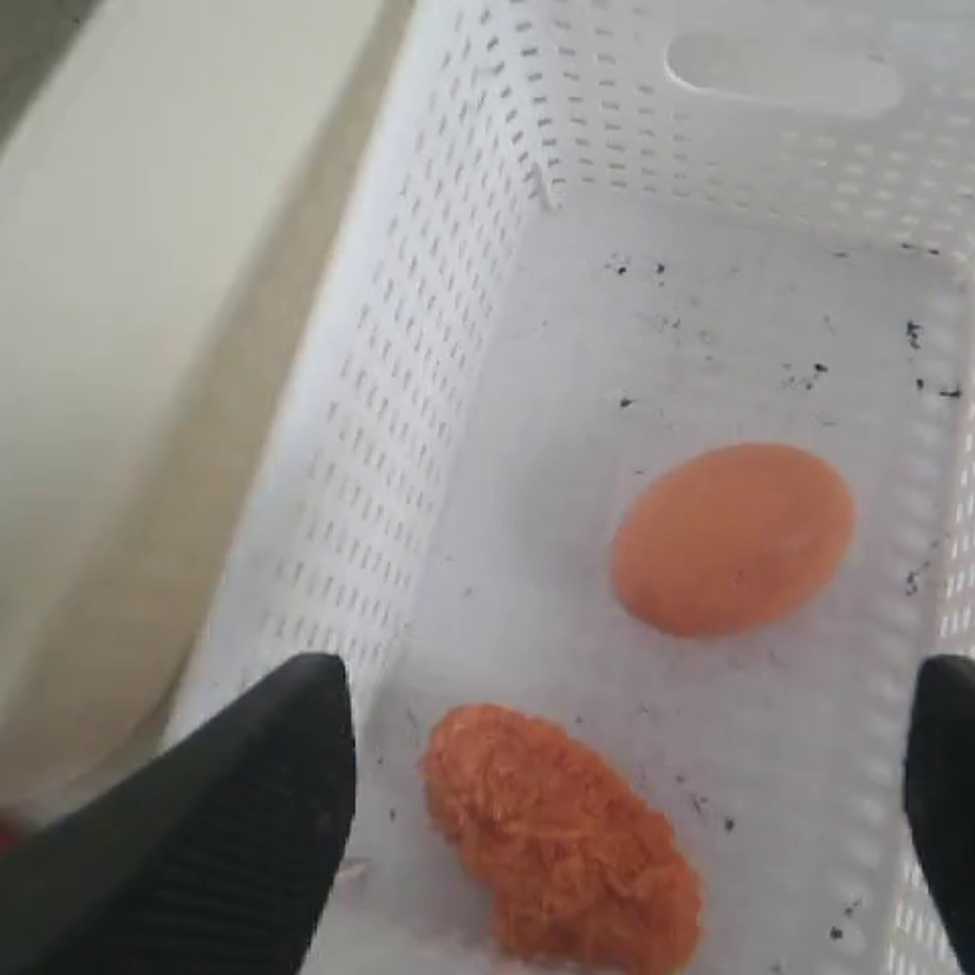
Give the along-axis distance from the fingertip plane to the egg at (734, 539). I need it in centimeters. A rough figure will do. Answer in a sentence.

Along where the gripper points, the separation between its tips and the egg at (734, 539) is 11 centimeters.

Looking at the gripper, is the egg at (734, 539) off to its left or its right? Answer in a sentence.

In the photo, the egg at (734, 539) is found to the right of the gripper.

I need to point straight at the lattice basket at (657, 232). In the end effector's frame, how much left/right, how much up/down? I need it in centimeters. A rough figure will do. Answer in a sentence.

It's 1 centimeter right and 3 centimeters up in the gripper's frame.

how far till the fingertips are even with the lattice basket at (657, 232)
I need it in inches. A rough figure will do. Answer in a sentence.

Along the gripper's pointing direction, the lattice basket at (657, 232) lies ahead of the fingertips by 7 inches.

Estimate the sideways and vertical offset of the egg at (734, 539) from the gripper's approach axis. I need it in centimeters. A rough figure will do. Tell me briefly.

Move 2 centimeters right and 3 centimeters down.

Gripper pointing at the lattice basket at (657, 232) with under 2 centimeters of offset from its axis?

No

